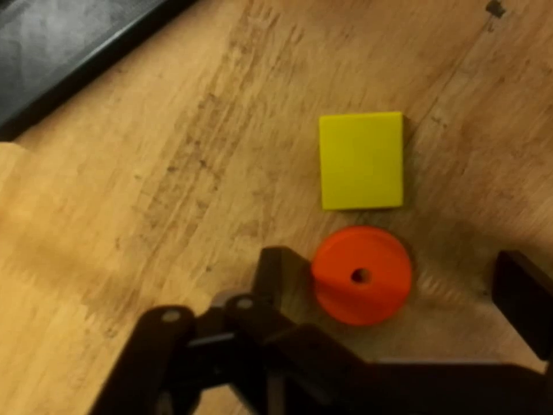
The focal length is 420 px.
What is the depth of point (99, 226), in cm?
15.5
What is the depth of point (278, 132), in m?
0.149
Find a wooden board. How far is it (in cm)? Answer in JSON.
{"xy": [112, 217], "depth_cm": 15.4}
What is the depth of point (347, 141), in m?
0.139
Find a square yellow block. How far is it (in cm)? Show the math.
Position in the image: (360, 136)
Edge pixels: (360, 114), (364, 208)
Size in pixels = sqrt((364 - 360)**2 + (208 - 114)**2) = 94 px
Physical size ~ 3.1 cm
Distance = focal length * physical size / size in pixels = 420 * 3.1 / 94 = 13.9 cm
